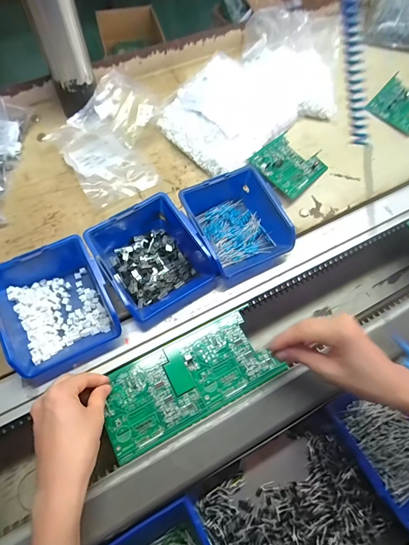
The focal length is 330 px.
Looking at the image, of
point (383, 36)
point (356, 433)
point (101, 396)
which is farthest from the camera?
point (383, 36)

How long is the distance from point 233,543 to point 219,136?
0.53 metres

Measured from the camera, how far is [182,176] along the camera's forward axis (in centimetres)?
51.4

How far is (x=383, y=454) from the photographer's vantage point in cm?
37.6

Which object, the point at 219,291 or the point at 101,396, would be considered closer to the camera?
the point at 101,396

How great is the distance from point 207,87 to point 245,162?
0.473 feet

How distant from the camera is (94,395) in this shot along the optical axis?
0.35 metres

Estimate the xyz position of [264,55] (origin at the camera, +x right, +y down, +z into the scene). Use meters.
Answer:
(0.113, -0.406, 0.608)

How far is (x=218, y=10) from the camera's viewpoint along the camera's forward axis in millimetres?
1448

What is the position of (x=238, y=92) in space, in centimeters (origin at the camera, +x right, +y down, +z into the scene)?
(5.9, -30.8, 55.5)

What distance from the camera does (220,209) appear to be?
1.587ft

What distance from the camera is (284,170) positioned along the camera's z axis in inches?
20.25

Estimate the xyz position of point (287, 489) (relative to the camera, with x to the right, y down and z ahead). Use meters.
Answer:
(0.098, 0.257, 0.384)

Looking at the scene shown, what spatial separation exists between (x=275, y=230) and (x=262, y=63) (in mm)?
361

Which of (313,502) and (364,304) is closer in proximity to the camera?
(313,502)

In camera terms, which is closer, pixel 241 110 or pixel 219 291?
pixel 219 291

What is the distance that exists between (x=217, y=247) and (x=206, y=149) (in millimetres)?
165

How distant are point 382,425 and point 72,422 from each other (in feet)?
1.16

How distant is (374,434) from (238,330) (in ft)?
0.66

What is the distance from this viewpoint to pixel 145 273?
43.7 cm

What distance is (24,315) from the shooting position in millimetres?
397

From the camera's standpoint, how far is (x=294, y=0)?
5.578 feet

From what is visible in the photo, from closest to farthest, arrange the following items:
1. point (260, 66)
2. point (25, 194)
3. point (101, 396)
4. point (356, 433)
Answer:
point (101, 396)
point (356, 433)
point (25, 194)
point (260, 66)
